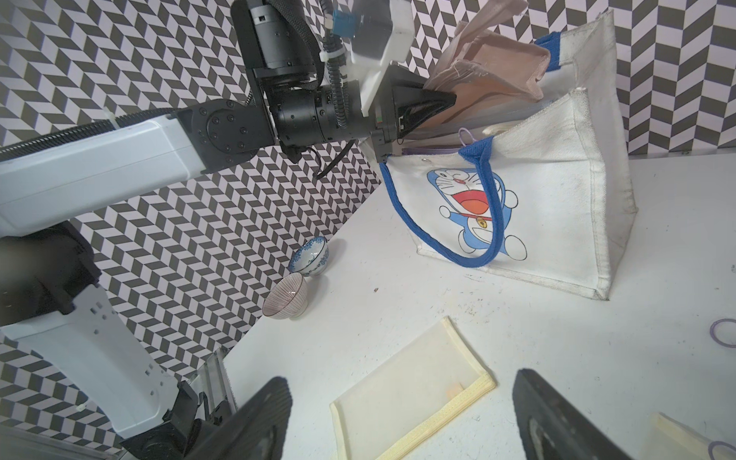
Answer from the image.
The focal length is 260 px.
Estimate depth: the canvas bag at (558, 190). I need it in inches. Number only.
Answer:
9.7
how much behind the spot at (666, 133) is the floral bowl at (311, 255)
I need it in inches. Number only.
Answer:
11.9
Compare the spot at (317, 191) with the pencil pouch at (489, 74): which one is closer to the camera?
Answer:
pencil pouch at (489, 74)
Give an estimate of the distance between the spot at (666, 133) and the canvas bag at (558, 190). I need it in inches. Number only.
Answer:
12.8
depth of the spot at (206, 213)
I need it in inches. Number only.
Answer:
24.9
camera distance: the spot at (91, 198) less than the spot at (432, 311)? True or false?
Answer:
true
